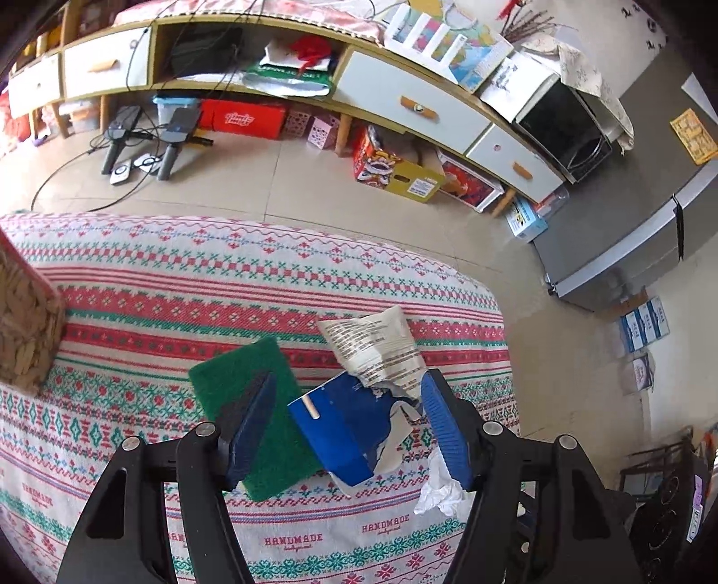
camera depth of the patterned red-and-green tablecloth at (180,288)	17.0 cm.
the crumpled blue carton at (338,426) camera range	13.6 cm.
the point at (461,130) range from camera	67.8 cm.
